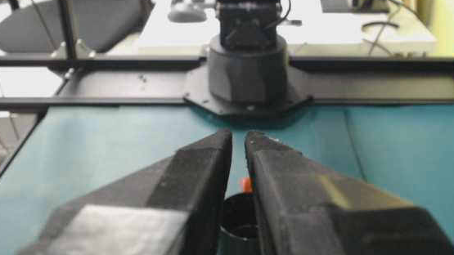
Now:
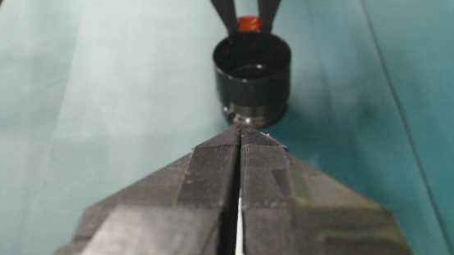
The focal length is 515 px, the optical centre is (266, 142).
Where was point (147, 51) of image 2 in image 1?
hidden
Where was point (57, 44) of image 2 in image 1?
[71, 188]
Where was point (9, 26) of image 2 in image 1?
[28, 167]
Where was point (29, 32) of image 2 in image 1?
[46, 174]
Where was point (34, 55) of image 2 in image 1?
[48, 196]
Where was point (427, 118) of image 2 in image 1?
out of view
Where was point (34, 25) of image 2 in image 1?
[52, 168]
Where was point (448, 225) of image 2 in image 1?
out of view
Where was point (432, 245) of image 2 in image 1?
out of view
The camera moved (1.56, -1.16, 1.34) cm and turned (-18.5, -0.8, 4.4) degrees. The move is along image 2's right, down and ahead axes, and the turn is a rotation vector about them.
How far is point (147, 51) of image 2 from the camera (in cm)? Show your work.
Same point in image 1: hidden, so can't triangulate
Estimated depth ~ 58.4 cm
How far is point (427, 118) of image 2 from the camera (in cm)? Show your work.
Same point in image 1: out of view, so can't triangulate
Estimated depth ~ 49.2 cm
